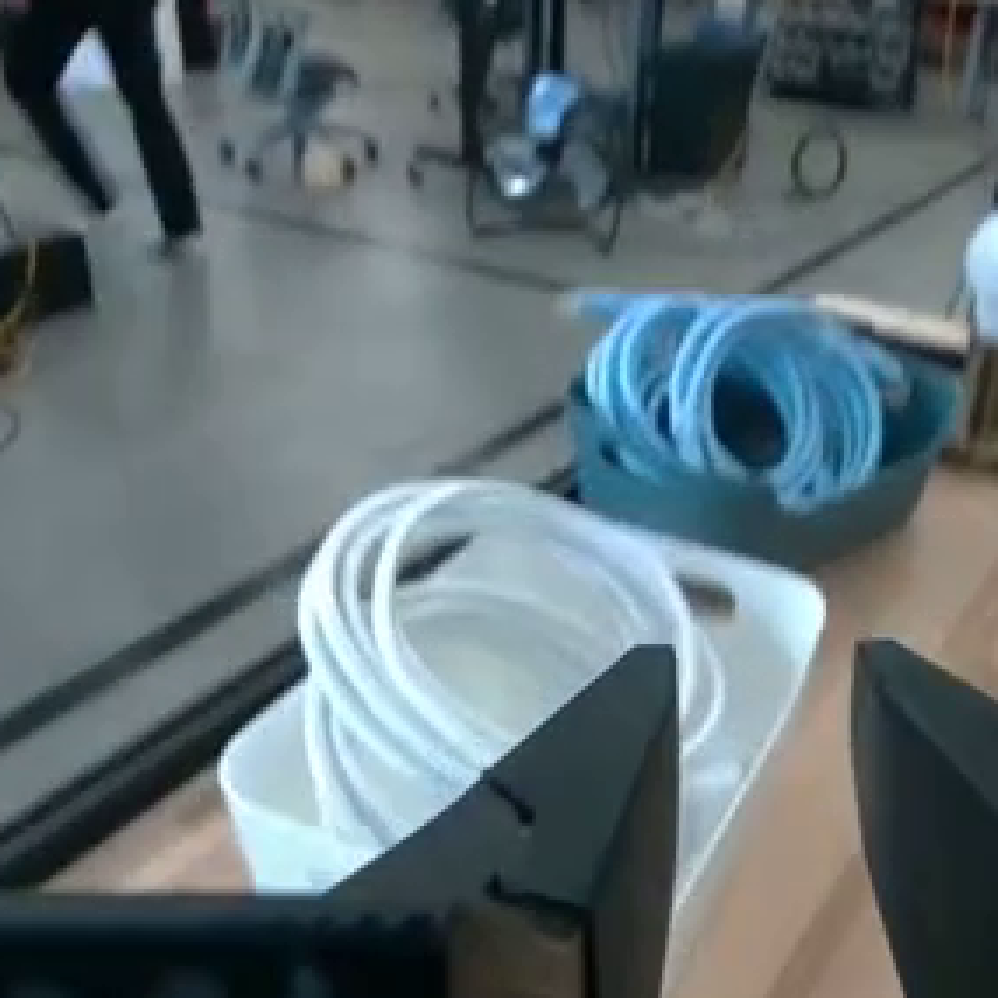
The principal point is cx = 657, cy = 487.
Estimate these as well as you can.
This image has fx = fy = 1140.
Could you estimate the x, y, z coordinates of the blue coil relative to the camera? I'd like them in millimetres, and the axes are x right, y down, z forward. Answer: (13, -66, 546)
